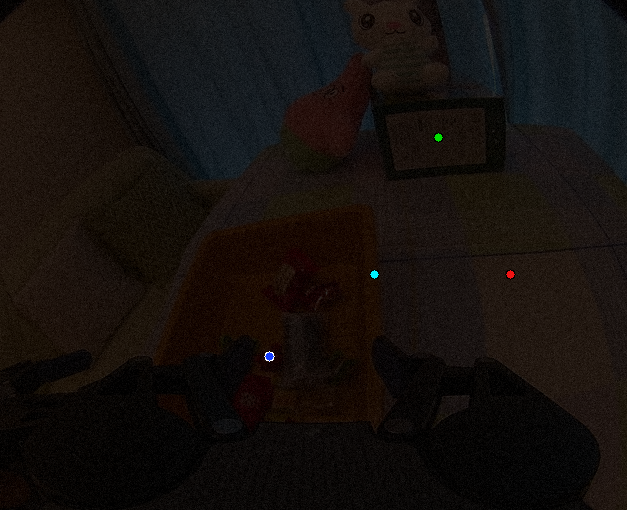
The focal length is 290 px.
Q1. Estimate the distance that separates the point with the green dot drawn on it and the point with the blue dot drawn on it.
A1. 375 millimeters

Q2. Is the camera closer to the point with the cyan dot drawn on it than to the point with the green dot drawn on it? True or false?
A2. true

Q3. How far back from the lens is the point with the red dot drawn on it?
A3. 271 millimeters

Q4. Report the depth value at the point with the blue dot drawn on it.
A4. 271 millimeters

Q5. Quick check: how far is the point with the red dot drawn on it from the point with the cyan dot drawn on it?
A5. 166 millimeters

